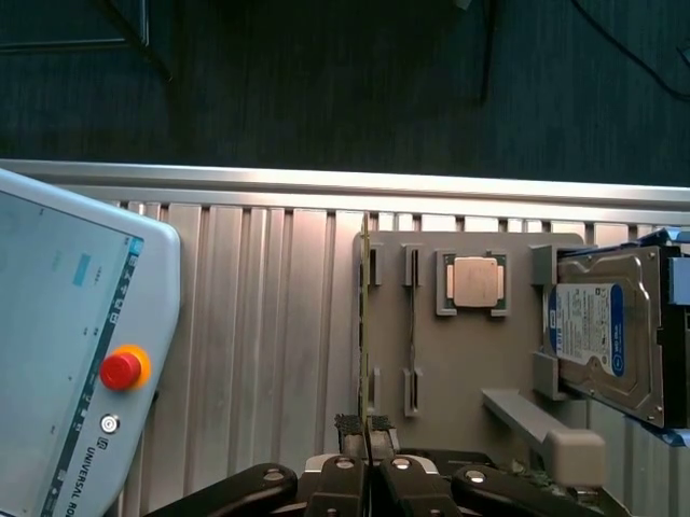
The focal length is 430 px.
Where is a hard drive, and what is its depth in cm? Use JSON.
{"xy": [617, 333], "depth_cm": 26.8}
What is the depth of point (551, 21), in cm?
127.9
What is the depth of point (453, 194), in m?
0.398
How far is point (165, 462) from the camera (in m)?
0.387
